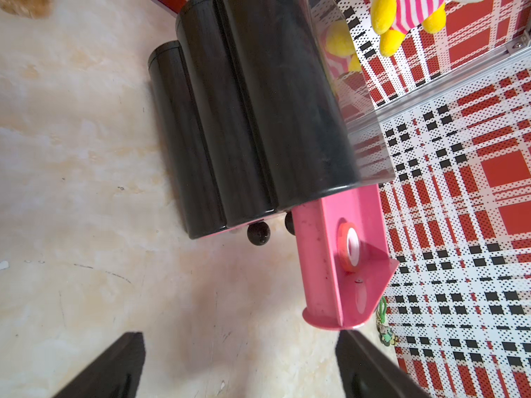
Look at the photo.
The left/right gap between the gripper fingers and the round black knob located at [258, 229] measures 1.0 in right.
The along-axis distance from the fingertips to the round black knob located at [258, 229] works out to 7.7 in.
